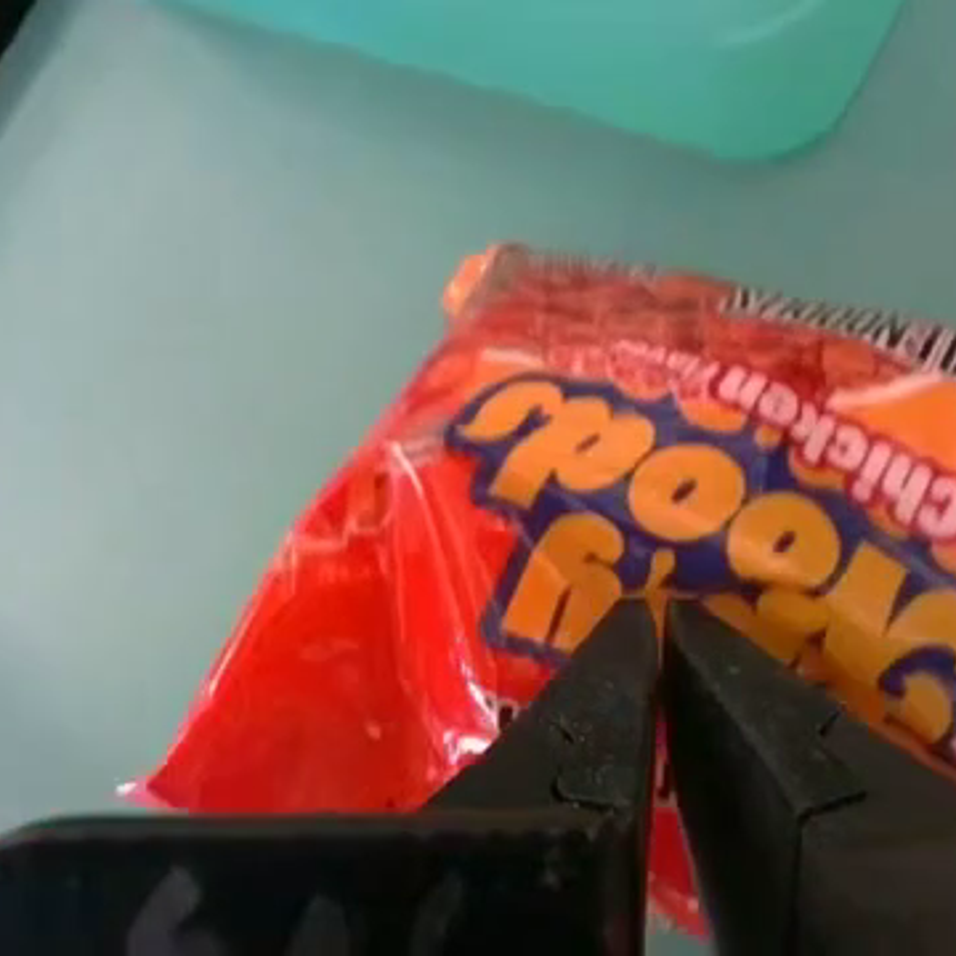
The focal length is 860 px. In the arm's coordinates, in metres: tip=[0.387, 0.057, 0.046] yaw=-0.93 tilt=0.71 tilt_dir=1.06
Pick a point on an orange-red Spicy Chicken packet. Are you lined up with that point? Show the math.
Orange-red Spicy Chicken packet: pixel (837, 569)
Where the gripper would land if it went straight down: (735, 670)
Error right in the picture ≈ 0.023 m
Error up in the picture ≈ 0.007 m
Picture right, in the arm's axes = (cos(yaw), sin(yaw)) = (cos(-0.93), sin(-0.93)) = (0.598, -0.802)
Picture up, in the arm's axes = (-sin(yaw), cos(yaw)) = (0.802, 0.598)
Move = error right * picture right + error up * picture up = 0.023 * (0.598, -0.802) + 0.007 * (0.802, 0.598) = (0.019, -0.014) m
Target = tip + move = (0.387, 0.057) + (0.019, -0.014) = (0.406, 0.043) m
Distance to move = sqrt(0.019^2 + (-0.014)^2) = 0.024 m
Lined up (within 0.02 m)? 0.024 >= 0.02, so no
